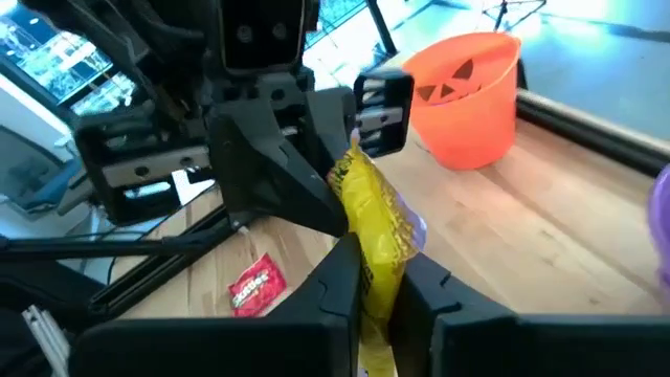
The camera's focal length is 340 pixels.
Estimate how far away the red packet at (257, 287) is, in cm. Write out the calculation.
Physical size ≈ 8.0 cm
Edges: (232, 309), (279, 269)
Size in the image = √((279 - 232)² + (309 - 269)²) = 62 px
Depth = focal length × physical size / size in the image = 340 × 8.0 / 62 = 43.9 cm
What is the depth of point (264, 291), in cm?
44.8
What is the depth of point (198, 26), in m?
0.201
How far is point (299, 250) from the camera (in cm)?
47.8
